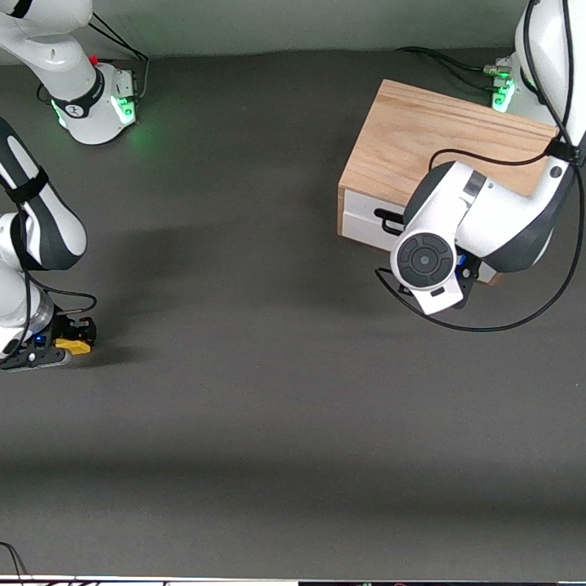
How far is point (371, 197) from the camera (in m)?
0.964
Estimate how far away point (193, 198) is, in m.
1.206
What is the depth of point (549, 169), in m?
0.645
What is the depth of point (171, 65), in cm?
133.8
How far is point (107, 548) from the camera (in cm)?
95.6
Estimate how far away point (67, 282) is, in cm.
114.3
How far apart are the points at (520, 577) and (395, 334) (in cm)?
47.6
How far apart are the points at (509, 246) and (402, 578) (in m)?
0.618
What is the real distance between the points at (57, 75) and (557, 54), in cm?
93.5
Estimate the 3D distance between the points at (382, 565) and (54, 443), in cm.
65.0
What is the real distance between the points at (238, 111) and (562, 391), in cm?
93.3
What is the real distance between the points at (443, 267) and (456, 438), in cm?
48.4
